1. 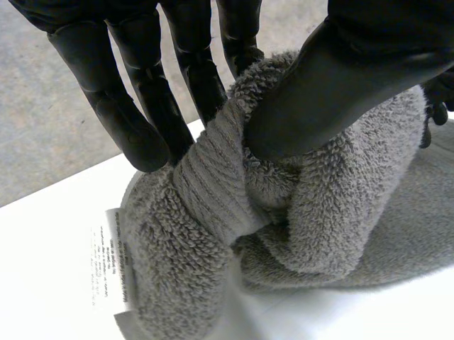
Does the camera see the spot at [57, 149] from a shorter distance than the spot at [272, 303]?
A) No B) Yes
A
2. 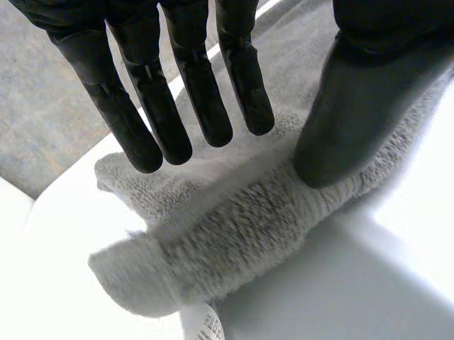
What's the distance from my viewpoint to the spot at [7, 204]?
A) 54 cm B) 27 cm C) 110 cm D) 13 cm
A
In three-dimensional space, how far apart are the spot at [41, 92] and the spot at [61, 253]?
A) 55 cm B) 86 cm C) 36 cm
C
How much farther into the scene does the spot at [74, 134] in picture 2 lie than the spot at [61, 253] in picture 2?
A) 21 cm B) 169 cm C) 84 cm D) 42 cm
A
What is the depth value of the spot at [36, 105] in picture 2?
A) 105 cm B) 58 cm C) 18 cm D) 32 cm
B
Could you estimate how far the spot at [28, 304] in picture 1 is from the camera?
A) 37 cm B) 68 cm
A
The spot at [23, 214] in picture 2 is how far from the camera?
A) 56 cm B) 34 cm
A
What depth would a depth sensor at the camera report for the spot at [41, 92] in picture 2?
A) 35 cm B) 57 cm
B
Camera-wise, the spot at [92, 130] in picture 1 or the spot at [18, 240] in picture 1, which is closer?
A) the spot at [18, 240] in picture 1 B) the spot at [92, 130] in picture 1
A
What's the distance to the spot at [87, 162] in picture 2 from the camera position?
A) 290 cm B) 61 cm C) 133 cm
B
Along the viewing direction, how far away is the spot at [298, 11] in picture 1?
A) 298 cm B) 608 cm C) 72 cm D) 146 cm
C
